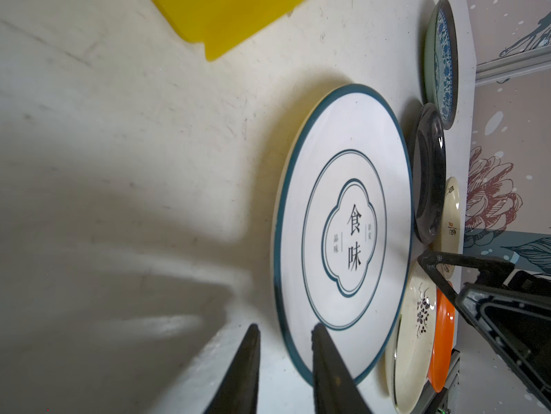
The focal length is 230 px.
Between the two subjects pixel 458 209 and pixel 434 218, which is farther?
pixel 458 209

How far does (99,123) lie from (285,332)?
98mm

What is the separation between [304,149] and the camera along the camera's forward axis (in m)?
0.111

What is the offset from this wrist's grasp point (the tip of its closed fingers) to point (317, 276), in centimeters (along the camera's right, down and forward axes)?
(2.2, -0.9, 4.5)

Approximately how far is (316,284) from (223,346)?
0.062 m

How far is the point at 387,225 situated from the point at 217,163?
178mm

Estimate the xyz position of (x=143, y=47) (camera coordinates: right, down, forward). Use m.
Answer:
(-0.042, -0.048, 0.075)

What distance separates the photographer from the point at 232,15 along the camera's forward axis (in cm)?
7.1

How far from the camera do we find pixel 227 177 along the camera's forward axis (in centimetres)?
9.9

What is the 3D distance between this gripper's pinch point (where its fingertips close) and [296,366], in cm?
2.3

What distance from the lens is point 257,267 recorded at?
4.49 inches

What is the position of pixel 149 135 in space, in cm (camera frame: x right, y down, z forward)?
(-4.1, -2.2, 7.8)

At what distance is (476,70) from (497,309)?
0.794 metres

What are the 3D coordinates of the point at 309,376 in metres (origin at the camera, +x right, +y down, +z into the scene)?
(0.017, 0.077, 0.114)

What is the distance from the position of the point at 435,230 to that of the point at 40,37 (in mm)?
359

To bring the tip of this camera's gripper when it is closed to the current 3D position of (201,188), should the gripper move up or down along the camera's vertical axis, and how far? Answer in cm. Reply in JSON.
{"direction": "up", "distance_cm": 5.5}

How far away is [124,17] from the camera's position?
0.234 feet

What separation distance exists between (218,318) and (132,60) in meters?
0.093

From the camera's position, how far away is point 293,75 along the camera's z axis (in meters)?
0.122

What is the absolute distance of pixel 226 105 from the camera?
0.313 ft

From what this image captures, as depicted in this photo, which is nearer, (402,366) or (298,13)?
(298,13)

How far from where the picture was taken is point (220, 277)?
10.0 centimetres

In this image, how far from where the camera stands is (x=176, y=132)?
0.084 meters

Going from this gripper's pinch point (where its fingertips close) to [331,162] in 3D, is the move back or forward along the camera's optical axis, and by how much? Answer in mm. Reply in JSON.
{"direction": "forward", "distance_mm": 49}

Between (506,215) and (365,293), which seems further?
(506,215)

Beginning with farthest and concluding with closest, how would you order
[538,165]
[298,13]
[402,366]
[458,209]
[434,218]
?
[538,165] → [458,209] → [434,218] → [402,366] → [298,13]

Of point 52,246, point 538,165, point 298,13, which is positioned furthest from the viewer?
point 538,165
